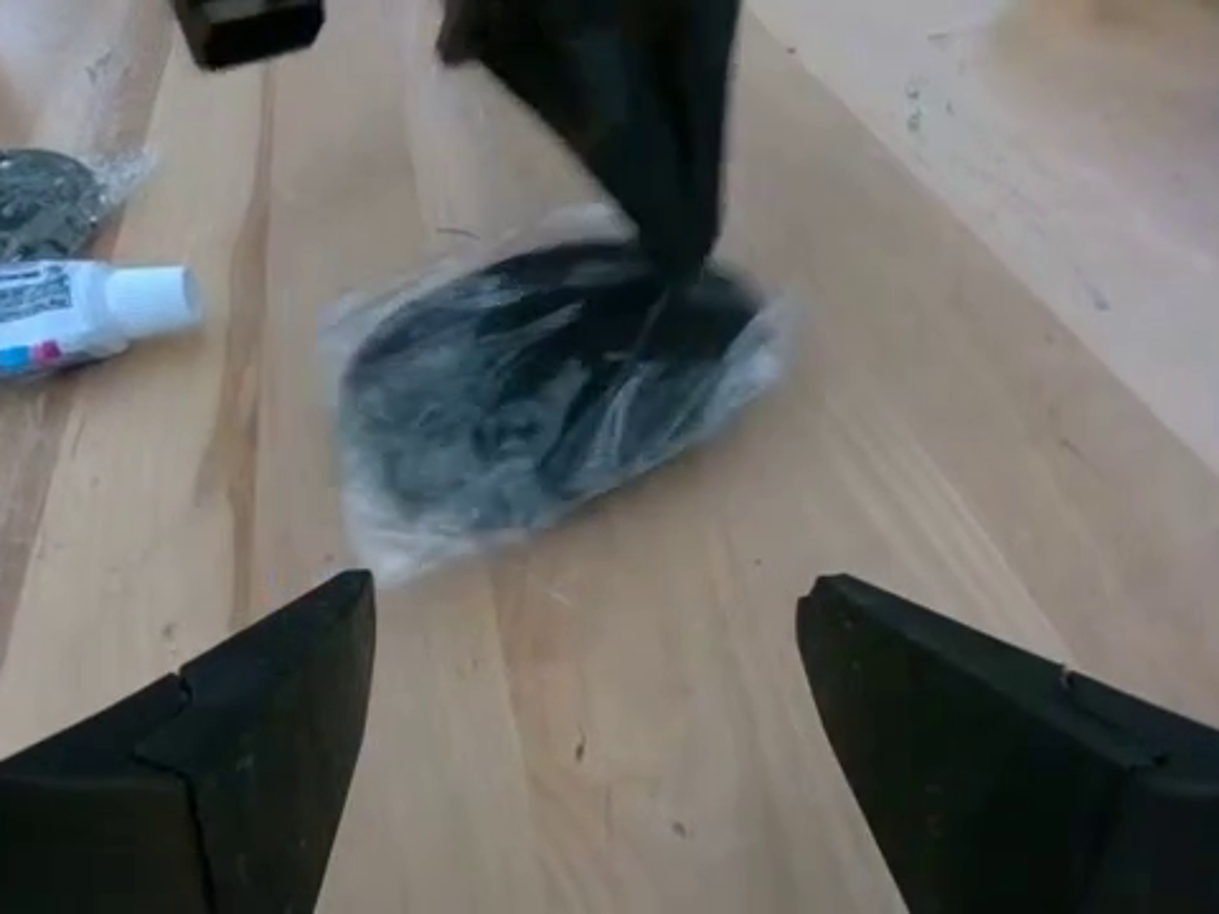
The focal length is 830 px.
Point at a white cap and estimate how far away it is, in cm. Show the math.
Location: (153, 305)
Endpoints: (108, 306), (196, 298)
Size in the image = √((196 - 108)² + (306 - 298)²) = 88 px
Physical size ≈ 2.1 cm
Depth = focal length × physical size / size in the image = 830 × 2.1 / 88 = 19.8 cm
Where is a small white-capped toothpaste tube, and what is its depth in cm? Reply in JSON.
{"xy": [11, 318], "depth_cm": 19.8}
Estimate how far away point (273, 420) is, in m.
0.192
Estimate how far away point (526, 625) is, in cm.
15.0
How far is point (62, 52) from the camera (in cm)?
35.8
